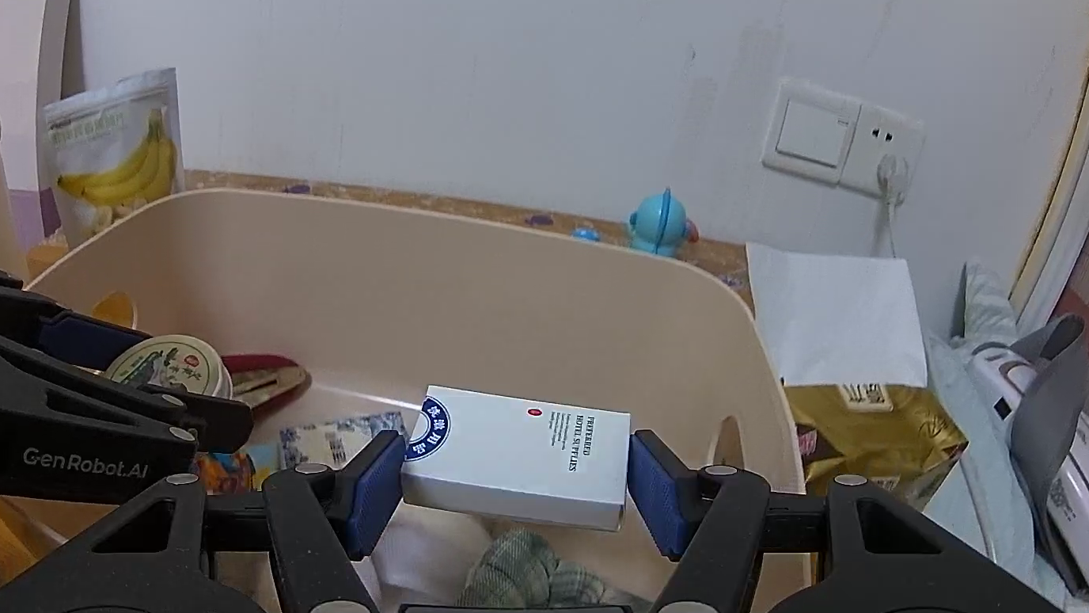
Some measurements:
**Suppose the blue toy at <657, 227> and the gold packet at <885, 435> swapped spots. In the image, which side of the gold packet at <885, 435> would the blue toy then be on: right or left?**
Right

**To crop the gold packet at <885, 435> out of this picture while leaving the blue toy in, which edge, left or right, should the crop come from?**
Right

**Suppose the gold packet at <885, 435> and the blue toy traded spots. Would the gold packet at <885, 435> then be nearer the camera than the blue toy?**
No

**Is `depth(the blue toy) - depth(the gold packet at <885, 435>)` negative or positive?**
Positive

